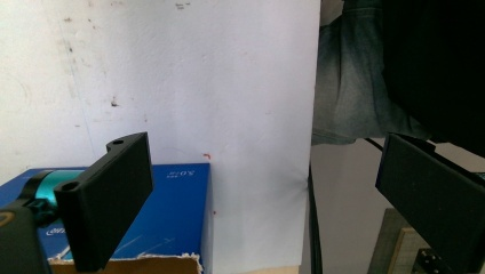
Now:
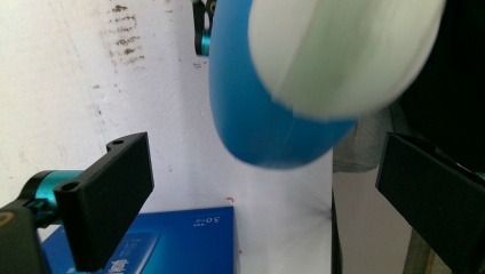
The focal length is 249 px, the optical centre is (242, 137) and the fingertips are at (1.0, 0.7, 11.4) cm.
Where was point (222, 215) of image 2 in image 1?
[198, 169]
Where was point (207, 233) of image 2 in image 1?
[181, 189]
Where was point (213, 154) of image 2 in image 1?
[192, 106]
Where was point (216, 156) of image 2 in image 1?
[195, 108]
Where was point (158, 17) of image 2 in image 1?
out of view
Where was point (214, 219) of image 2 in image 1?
[189, 173]
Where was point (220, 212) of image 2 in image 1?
[195, 167]
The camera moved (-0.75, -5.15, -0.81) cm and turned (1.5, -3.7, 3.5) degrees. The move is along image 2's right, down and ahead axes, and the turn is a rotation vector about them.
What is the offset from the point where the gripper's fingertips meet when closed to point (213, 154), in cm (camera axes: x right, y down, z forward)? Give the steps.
Same point in image 1: (192, 106)
Lens distortion: small
With the camera's turn undone = (192, 106) rotated by (-1.5, 3.7, -3.5) degrees = (207, 115)
Parallax in y = 115 - 154 = -39 px
Pixels from centre = 115 - 137 = -22 px
Depth = (focal length * move down - pixels from centre * move ahead) / parallax = (249 * (-5.15) - (-22) * (-0.81)) / (-39) = (-1282.35 - 17.82) / (-39) = -1300.17 / (-39) = 33.3 cm
Right of the camera = (x - centre x) * depth / focal length = (213 - 242) * 33.3 / 249 = -3.9 cm
Down from the camera = (y - centre y) * depth / focal length = (154 - 137) * 33.3 / 249 = 2.3 cm
Offset = (right, down, depth) - fingertips = (-3.9, 2.3, 33.3) - (1.0, 0.7, 11.4) = (-4.9, 1.6, 21.9) cm
If I closed now, would that point be between the fingertips? no
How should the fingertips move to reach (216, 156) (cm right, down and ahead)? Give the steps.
Same point in image 1: (195, 108)
Lens distortion: small
With the camera's turn undone = (195, 108) rotated by (-1.5, 3.7, -3.5) degrees = (210, 117)
Parallax in y = 117 - 156 = -39 px
Pixels from centre = 117 - 137 = -20 px
Depth = (focal length * move down - pixels from centre * move ahead) / parallax = (249 * (-5.15) - (-20) * (-0.81)) / (-39) = (-1282.35 - 16.2) / (-39) = -1298.55 / (-39) = 33.3 cm
Right of the camera: about -3.5 cm
Down from the camera: about 2.7 cm
Offset = (right, down, depth) - fingertips = (-3.5, 2.7, 33.3) - (1.0, 0.7, 11.4) = (-4.5, 2.0, 21.9) cm
If I closed now, would that point be between the fingertips? no
